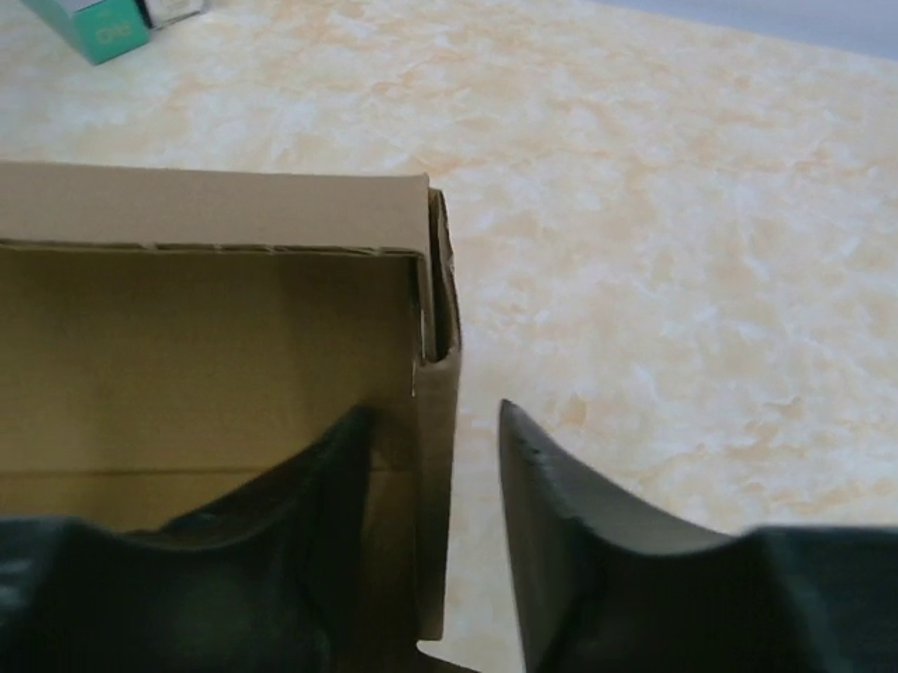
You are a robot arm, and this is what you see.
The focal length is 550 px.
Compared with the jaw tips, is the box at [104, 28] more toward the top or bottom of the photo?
top
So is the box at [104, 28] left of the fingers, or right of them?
left
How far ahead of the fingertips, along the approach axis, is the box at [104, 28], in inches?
14.0
